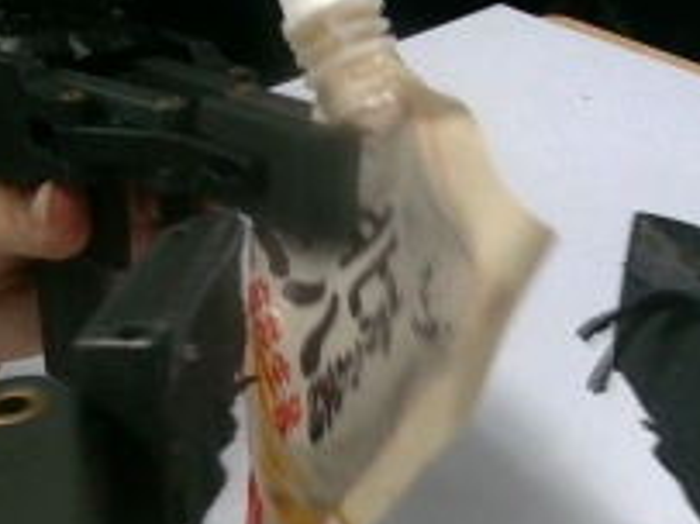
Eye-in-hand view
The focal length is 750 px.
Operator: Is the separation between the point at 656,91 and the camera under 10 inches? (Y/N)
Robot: N
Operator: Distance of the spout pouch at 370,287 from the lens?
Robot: Somewhere near 143 millimetres.
